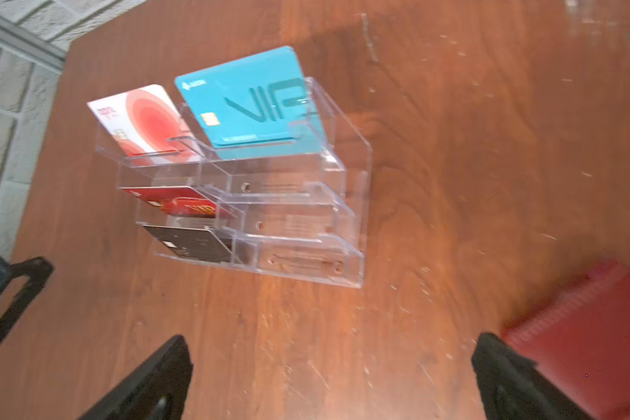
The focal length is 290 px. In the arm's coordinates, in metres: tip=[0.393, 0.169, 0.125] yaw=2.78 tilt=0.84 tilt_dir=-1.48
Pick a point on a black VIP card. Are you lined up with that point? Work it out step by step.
Black VIP card: pixel (192, 242)
Where the gripper would land if it went straight down: (404, 308)
Offset right in the image: about -0.172 m
Offset up in the image: about 0.046 m
Image right, in the arm's axes = (cos(yaw), sin(yaw)) = (cos(2.78), sin(2.78)) = (-0.935, 0.354)
Image up, in the arm's axes = (-sin(yaw), cos(yaw)) = (-0.354, -0.935)
Move = offset right * image right + offset up * image up = -0.172 * (-0.935, 0.354) + 0.046 * (-0.354, -0.935) = (0.145, -0.104) m
Target = tip + move = (0.393, 0.169) + (0.145, -0.104) = (0.538, 0.065) m
Length of the move = sqrt(0.145^2 + (-0.104)^2) = 0.178 m
Lined up (within 0.02 m)? 0.178 >= 0.02, so no
